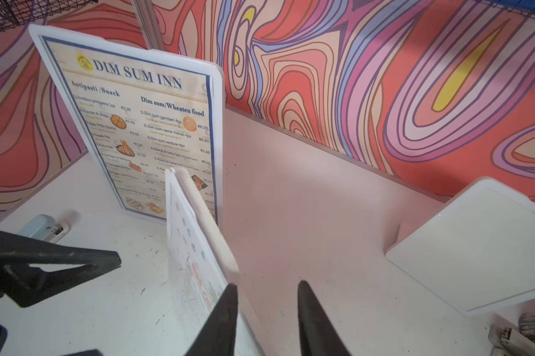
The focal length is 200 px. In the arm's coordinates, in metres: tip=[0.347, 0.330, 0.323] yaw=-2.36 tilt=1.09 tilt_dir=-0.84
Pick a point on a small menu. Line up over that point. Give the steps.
Small menu: pixel (142, 103)
Where the gripper would land: (252, 321)
Gap right in the picture ≈ -0.158 m
Gap up in the picture ≈ 0.208 m
Picture right, in the arm's axes = (cos(yaw), sin(yaw)) = (cos(-2.36), sin(-2.36)) = (-0.710, -0.704)
Picture up, in the arm's axes = (-sin(yaw), cos(yaw)) = (0.704, -0.710)
Move = gap right · picture right + gap up · picture up = -0.158 · (-0.710, -0.704) + 0.208 · (0.704, -0.710) = (0.259, -0.036) m
Goal = tip + move = (0.347, 0.330) + (0.259, -0.036) = (0.606, 0.294) m
Length of the move = √(0.259² + (-0.036)²) = 0.261 m
Lined up before moving (within 0.02 m)? 0.261 ≥ 0.02, so no
